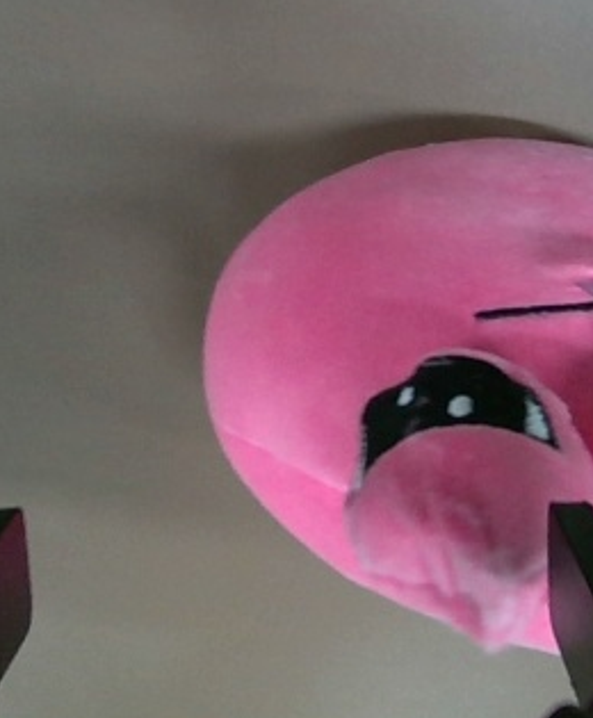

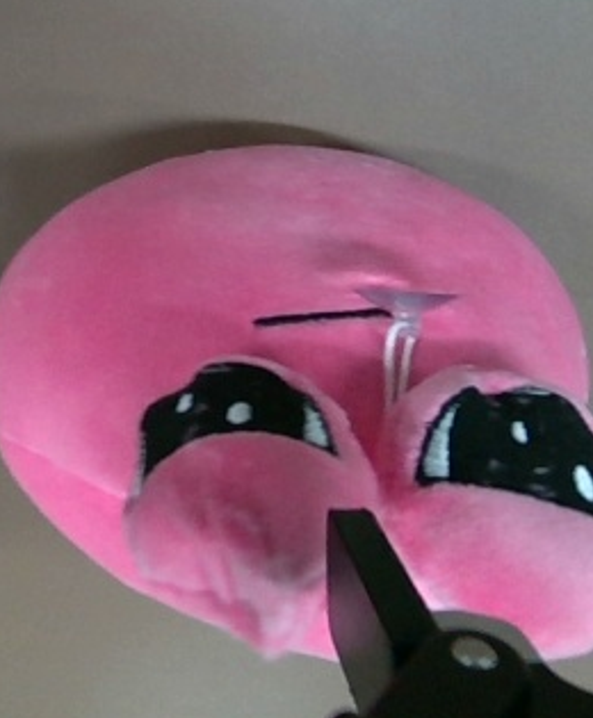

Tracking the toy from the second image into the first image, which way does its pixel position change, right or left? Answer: right
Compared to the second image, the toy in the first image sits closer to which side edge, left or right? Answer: right
